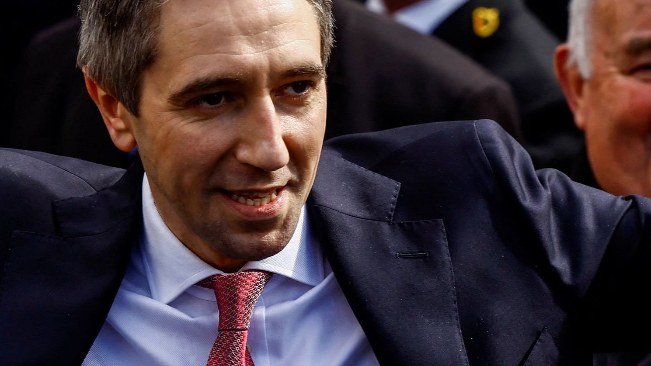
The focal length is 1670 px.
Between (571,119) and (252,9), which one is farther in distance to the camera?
(571,119)

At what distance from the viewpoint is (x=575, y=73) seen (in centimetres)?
378

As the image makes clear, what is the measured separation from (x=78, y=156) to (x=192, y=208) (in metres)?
1.30

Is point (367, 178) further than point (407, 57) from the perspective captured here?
No

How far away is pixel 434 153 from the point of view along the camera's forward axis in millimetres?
2670

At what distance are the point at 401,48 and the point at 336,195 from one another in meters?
1.26

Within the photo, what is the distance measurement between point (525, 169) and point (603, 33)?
3.58 feet

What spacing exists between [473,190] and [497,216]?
6 cm

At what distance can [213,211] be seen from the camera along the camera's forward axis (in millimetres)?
2559

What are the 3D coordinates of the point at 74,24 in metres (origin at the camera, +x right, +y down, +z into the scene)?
(-0.63, -0.40, 4.19)

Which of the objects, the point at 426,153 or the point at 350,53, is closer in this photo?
the point at 426,153

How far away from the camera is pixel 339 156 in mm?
2759

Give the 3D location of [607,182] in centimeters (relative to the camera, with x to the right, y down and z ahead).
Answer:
(60, 0, 363)

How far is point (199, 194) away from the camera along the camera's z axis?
2.57 m

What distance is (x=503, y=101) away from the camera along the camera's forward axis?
12.4ft

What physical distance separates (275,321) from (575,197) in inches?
19.8

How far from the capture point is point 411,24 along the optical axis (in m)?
4.53

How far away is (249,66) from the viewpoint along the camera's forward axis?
8.16 feet

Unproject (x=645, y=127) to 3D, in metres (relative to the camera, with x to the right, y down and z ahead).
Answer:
(0.67, -0.12, 3.55)

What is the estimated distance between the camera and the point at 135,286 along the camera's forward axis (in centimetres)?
267

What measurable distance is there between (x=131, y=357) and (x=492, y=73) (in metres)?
1.89
